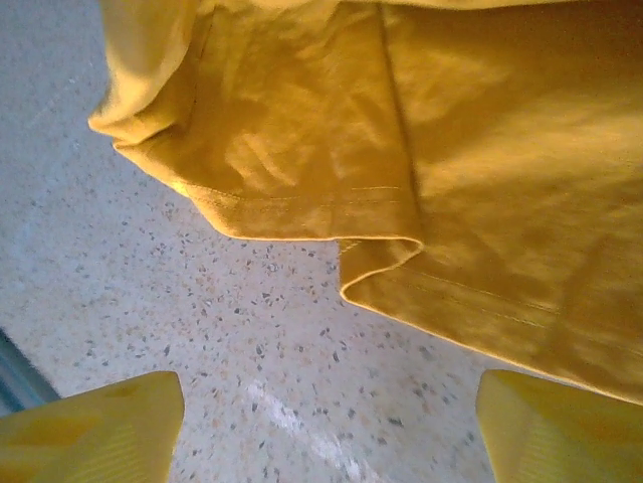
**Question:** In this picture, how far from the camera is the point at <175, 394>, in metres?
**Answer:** 0.091 m

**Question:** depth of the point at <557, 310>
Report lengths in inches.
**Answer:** 5.2 in

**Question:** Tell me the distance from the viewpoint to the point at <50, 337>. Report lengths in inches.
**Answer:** 9.9 in

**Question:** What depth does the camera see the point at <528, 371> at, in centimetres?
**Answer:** 13.3 cm

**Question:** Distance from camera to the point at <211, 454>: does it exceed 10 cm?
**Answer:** Yes

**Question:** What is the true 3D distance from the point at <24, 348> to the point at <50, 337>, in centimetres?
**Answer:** 2.8 cm

